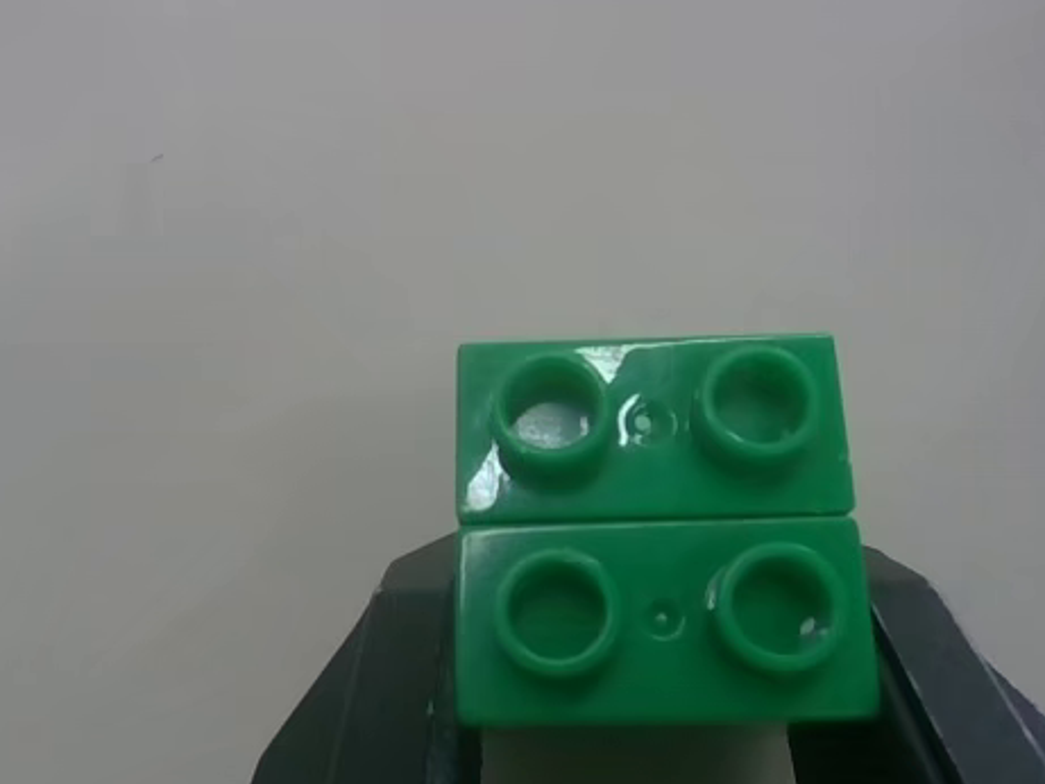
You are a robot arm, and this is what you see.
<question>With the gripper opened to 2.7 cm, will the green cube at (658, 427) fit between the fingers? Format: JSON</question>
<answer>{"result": true}</answer>
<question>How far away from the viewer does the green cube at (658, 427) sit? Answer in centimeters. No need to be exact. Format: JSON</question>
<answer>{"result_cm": 8}</answer>
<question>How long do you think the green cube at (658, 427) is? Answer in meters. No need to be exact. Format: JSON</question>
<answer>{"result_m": 0.03}</answer>
